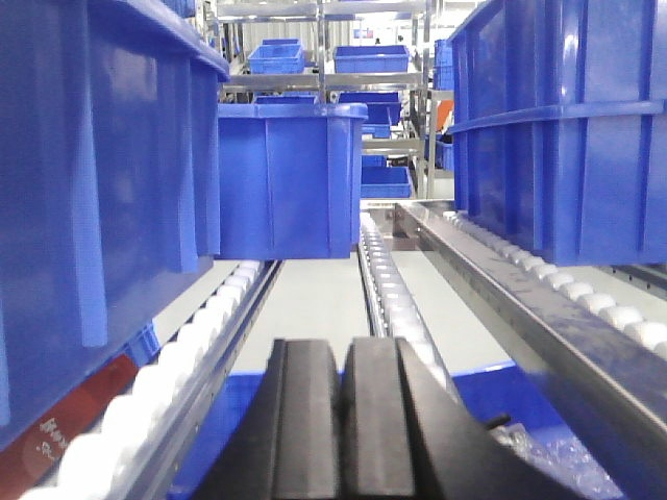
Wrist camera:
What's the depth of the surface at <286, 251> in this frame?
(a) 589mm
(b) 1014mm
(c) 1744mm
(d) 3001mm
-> (a)
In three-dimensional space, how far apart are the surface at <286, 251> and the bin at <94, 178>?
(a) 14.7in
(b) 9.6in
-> (a)
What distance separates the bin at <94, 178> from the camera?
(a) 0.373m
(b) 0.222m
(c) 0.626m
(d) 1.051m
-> (b)
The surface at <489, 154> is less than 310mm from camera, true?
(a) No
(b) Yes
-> (a)
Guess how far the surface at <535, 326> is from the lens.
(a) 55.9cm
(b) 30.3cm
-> (b)
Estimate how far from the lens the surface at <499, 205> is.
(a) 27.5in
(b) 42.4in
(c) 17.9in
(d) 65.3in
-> (a)
